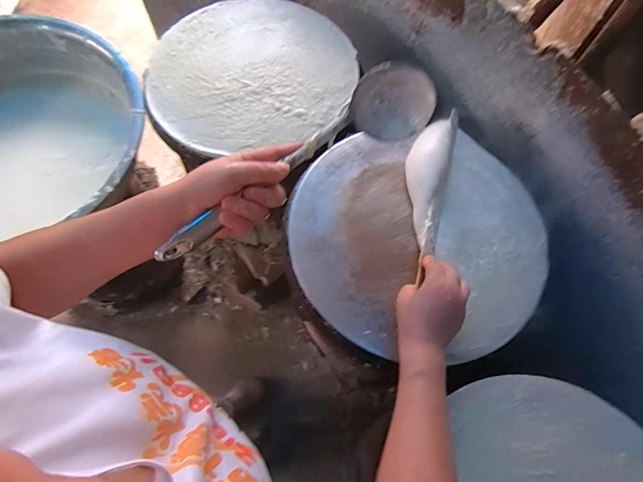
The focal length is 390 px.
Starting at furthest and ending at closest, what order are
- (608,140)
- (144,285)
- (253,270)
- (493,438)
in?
(144,285)
(253,270)
(608,140)
(493,438)

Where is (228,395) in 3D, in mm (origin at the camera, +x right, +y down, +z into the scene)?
(-308, 512, 1306)

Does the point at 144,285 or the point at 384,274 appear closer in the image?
the point at 384,274

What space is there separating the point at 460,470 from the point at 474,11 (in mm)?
680

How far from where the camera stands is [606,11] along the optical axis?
64.4 cm

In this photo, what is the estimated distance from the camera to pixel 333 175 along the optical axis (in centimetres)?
61.7

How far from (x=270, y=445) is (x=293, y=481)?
5.11 inches

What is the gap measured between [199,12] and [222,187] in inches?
23.27

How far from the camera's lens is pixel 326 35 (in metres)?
0.74

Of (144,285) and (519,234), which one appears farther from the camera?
(144,285)

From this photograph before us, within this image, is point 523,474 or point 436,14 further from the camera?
point 436,14

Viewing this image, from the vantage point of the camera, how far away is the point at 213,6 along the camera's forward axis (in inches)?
30.97

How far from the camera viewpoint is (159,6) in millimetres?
1088

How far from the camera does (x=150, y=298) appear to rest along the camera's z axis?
4.828ft

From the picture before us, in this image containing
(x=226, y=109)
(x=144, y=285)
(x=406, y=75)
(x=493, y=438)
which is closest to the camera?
(x=406, y=75)

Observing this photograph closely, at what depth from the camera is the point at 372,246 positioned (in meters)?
0.56

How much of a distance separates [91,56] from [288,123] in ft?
1.95

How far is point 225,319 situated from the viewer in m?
1.45

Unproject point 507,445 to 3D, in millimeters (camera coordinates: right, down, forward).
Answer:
(228, 251, 483)

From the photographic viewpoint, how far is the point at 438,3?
0.71 metres

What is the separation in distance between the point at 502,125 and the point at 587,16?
24.9 cm

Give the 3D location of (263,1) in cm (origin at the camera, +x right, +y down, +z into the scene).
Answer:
(-11.7, -48.2, 79.5)

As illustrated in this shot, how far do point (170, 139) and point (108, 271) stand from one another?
35.8 cm
